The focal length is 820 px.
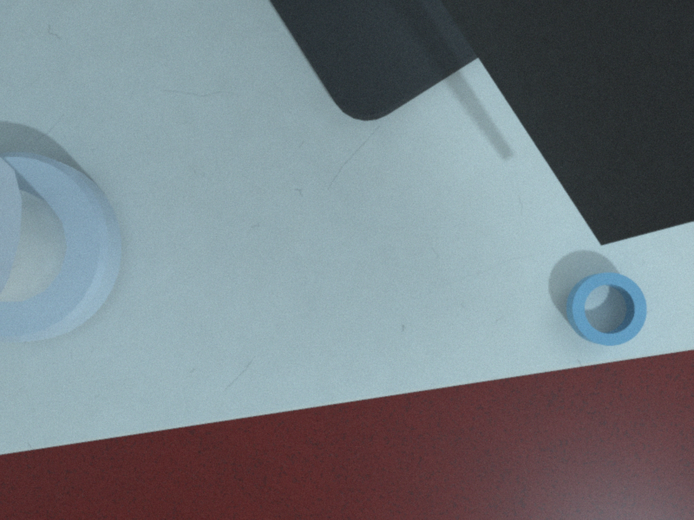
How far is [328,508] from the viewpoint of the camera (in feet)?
3.966

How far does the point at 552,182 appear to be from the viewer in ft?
1.820

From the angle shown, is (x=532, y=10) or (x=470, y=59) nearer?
(x=532, y=10)

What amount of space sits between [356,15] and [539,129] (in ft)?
0.556

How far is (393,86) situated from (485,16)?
0.131m

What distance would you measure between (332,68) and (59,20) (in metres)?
0.198

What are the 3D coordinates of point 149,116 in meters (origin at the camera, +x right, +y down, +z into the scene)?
(-0.137, -0.100, 0.571)

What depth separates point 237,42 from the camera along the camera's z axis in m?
0.571

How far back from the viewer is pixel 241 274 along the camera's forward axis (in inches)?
22.15

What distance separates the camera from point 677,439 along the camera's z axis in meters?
1.188

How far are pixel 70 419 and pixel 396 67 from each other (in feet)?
1.075

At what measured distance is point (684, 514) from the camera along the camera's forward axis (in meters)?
1.182

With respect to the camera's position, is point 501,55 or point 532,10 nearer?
point 532,10

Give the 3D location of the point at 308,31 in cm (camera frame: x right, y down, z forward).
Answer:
(-2.6, -15.5, 55.8)

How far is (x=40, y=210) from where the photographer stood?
20.10 inches

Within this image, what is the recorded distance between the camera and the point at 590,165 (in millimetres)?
413

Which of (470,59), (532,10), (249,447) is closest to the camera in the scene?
(532,10)

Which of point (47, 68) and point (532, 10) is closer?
point (532, 10)

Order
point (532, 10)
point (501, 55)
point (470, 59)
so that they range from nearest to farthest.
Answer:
point (532, 10)
point (501, 55)
point (470, 59)

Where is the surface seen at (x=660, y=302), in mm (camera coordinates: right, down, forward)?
(209, 29, 547)

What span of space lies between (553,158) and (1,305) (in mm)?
360

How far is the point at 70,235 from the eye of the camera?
1.753 feet

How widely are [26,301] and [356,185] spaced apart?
23.1 cm
